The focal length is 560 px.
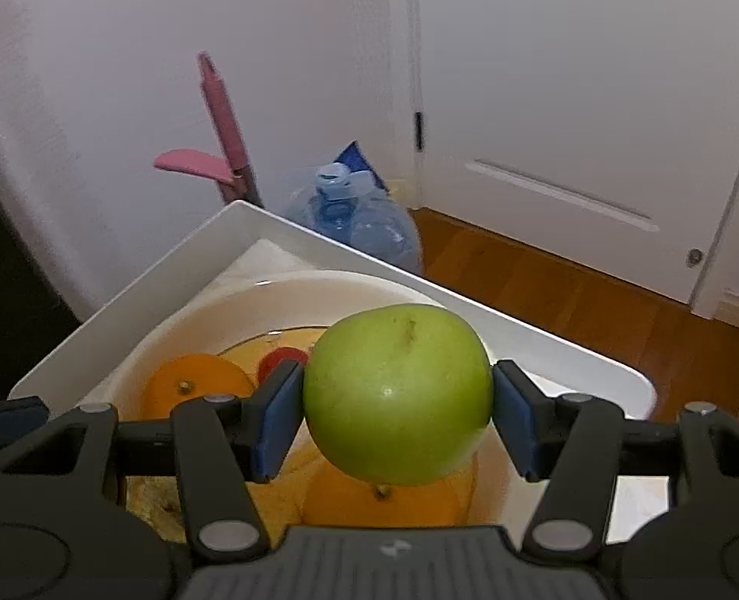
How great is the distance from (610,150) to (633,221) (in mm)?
183

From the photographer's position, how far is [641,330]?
120.0 centimetres

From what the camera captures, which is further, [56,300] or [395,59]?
[395,59]

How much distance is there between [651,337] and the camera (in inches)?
46.54

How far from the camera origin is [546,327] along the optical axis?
1.242m

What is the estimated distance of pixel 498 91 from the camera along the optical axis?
45.13 inches

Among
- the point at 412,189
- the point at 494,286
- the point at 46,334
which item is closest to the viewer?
the point at 46,334

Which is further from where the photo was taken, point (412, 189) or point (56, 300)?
point (412, 189)

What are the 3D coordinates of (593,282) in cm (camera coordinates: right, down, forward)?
(54.4, -3.5, 130.8)

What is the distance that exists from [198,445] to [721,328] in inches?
54.45

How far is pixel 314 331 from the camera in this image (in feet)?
1.022

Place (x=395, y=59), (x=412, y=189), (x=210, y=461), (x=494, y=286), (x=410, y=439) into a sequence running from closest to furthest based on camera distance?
(x=210, y=461) → (x=410, y=439) → (x=395, y=59) → (x=494, y=286) → (x=412, y=189)

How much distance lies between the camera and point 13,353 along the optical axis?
548mm

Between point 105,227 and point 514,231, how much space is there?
3.233 feet

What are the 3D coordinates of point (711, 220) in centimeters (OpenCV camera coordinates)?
(72.2, -15.2, 103.4)

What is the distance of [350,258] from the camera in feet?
1.032

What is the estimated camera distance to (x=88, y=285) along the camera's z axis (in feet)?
2.626

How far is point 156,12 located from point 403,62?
671 millimetres

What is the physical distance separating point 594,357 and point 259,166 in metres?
0.878

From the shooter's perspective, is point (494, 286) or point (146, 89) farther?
point (494, 286)

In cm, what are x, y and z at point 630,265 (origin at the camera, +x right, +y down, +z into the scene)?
(62.0, -7.3, 124.8)

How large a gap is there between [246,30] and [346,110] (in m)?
0.364

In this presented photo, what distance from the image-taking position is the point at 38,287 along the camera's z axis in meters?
0.567
